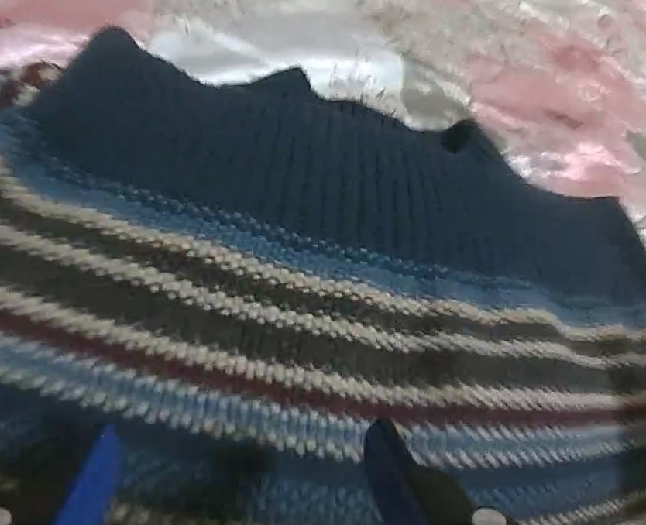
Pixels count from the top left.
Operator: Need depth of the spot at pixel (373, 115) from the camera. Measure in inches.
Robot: 10.9
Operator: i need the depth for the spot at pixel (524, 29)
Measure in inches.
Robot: 18.6
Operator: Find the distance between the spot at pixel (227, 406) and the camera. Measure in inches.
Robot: 6.0
